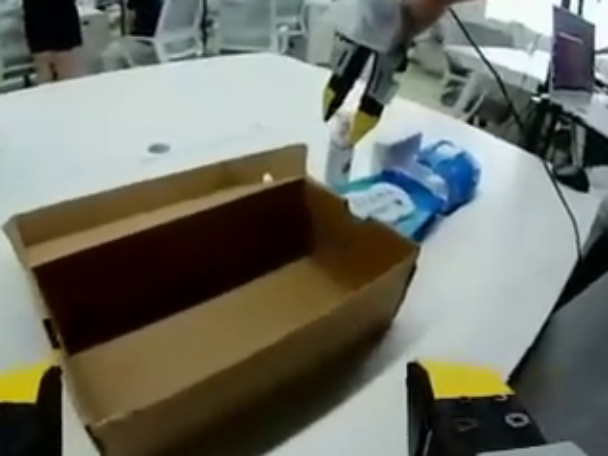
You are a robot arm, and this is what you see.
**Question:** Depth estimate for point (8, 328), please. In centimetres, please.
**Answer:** 30.3

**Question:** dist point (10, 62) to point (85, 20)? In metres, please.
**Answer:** 0.688

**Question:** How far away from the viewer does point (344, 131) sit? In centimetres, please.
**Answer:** 50.6

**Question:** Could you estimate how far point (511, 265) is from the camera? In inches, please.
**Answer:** 19.3

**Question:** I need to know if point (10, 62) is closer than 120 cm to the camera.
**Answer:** no

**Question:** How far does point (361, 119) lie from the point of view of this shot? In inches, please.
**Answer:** 18.8

